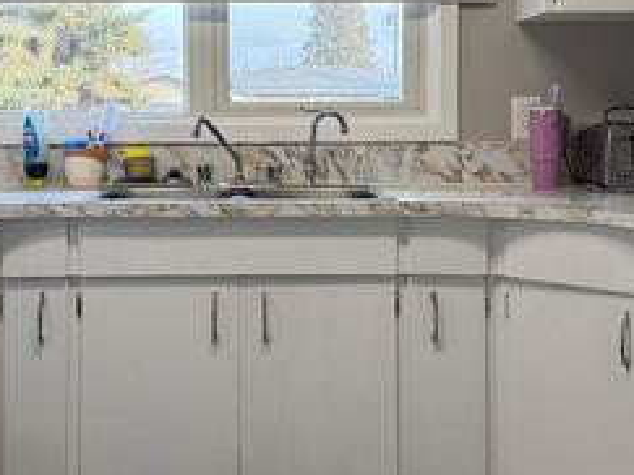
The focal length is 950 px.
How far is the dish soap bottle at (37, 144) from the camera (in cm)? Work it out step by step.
Edges: (32, 110), (36, 185)
True span ≈ 22.9 cm
Span in the image = √((36 - 32)² + (185 - 110)²) = 75 px
Depth = focal length · true span / span in the image = 950 · 22.9 / 75 = 290.1 cm
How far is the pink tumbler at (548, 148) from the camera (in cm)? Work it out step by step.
Edges: (545, 104), (545, 192)
True span ≈ 25.7 cm
Span in the image = 192 - 104 = 88 px
Depth = focal length · true span / span in the image = 950 · 25.7 / 88 = 277.4 cm
